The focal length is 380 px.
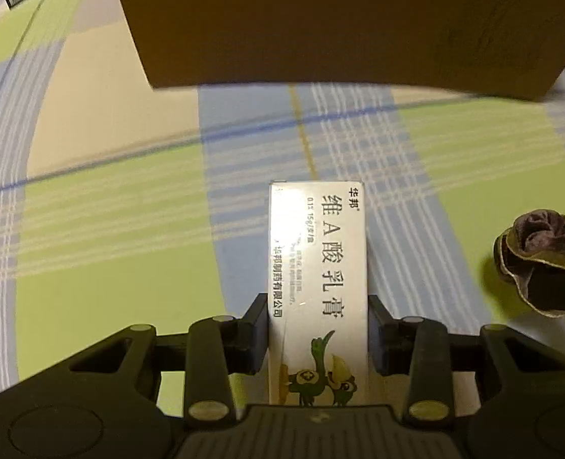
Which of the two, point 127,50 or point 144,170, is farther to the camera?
point 127,50

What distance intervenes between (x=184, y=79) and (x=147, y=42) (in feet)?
0.144

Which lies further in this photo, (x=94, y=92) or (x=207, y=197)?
(x=94, y=92)

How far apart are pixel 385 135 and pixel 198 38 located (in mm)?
146

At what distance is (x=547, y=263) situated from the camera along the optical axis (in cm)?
13.7

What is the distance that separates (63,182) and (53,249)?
51mm

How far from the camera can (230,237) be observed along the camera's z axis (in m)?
0.222

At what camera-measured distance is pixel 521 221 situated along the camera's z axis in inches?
6.01

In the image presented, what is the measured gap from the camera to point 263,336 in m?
0.127

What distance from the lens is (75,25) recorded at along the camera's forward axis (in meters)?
0.311

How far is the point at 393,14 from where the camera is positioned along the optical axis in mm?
203

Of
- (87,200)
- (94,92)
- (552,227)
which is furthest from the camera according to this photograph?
(94,92)

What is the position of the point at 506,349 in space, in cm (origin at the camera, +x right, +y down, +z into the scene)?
(5.1, 2.8, 7.3)

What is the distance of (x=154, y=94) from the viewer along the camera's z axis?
0.267m

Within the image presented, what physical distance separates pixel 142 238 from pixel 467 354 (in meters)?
0.194

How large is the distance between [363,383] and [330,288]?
0.038 meters

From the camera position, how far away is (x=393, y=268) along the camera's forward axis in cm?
21.3

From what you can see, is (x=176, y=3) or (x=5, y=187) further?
(x=5, y=187)

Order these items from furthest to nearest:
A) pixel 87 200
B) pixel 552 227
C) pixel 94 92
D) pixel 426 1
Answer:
pixel 94 92 → pixel 87 200 → pixel 426 1 → pixel 552 227

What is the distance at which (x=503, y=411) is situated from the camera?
51mm

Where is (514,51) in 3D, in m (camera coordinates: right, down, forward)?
(0.170, -0.132, 0.218)

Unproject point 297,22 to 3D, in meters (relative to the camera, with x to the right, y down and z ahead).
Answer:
(0.007, -0.130, 0.213)

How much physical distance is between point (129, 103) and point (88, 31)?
13.4 centimetres
